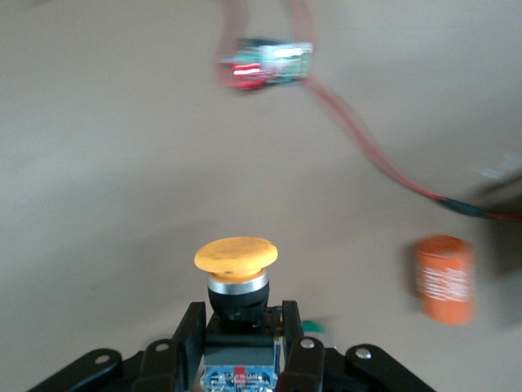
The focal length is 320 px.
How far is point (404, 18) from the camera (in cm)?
27.9
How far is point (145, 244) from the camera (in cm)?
31.3
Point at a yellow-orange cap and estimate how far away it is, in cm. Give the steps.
Position in the image: (236, 257)
Opposite edges: (195, 258), (276, 258)
Size in the image = 276 - 195 = 81 px
True size ≈ 3.8 cm
Distance = focal length * true size / size in the image = 320 * 3.8 / 81 = 15.0 cm
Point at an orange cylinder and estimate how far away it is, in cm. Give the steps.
Position in the image: (444, 257)
Opposite edges: (444, 235), (444, 322)
Size in the image = 322 - 235 = 87 px
True size ≈ 8.9 cm
Distance = focal length * true size / size in the image = 320 * 8.9 / 87 = 32.7 cm
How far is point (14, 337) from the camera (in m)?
0.326
